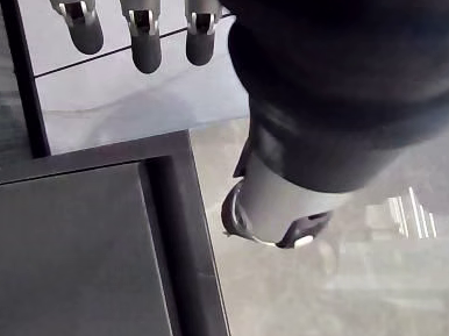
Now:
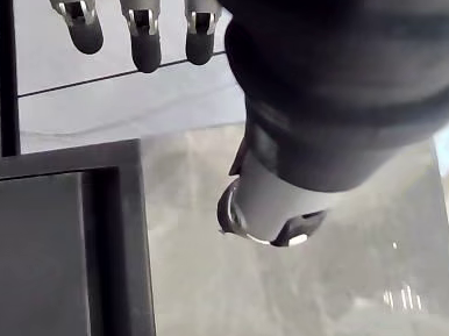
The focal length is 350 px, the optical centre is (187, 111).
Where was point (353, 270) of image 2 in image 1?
[390, 228]
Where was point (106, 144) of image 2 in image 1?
[157, 136]
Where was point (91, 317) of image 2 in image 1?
[163, 282]
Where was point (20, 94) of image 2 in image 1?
[36, 75]
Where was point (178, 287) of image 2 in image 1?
[237, 253]
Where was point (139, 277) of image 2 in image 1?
[201, 247]
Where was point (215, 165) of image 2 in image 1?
hidden
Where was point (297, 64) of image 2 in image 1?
on the gripper
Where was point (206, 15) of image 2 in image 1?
on the gripper
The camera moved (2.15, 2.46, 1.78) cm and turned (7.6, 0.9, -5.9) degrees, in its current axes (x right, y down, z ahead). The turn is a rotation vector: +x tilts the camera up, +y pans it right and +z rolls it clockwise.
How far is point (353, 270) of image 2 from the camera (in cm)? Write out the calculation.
Match in image 1: (390, 228)
Lens distortion: small
Without the rotation = (390, 228) rotated by (-7.6, -0.9, 5.9) degrees = (378, 303)
Shift in y = 303 - 270 = 33 px
Pixels from centre = 303 - 111 = 192 px
Depth = (focal length * move down - pixels from centre * move ahead) / shift = (350 * 2.46 - 192 * 1.78) / 33 = (861 - 341.76) / 33 = 519.24 / 33 = 15.7 cm
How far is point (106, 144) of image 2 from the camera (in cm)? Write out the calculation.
Match in image 1: (157, 136)
Lens distortion: small
Without the rotation = (157, 136) rotated by (-7.6, -0.9, 5.9) degrees = (146, 180)
Shift in x = 146 - 106 = 40 px
Pixels from centre = 146 - 187 = -41 px
Depth = (focal length * move right - pixels from centre * move ahead) / shift = (350 * 2.15 - (-41) * 1.78) / 40 = (752.5 - (-72.98)) / 40 = 825.48 / 40 = 20.6 cm
